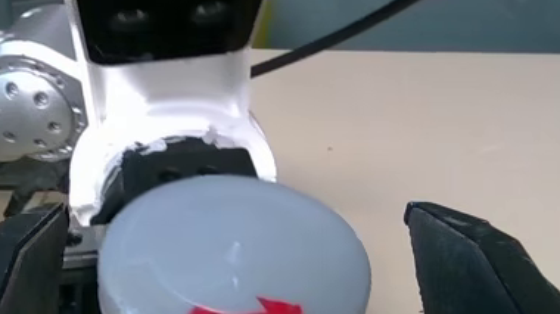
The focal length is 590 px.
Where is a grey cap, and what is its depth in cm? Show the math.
Pixel: (235, 282)
Edges: (99, 285), (369, 285)
Size in the image = 369 − 99 = 270 px
Real size ≈ 5.1 cm
Distance = focal length × real size ÷ size in the image = 590 × 5.1 ÷ 270 = 11.1 cm
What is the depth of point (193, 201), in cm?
13.2
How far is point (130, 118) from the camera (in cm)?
19.4
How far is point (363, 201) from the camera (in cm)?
45.0
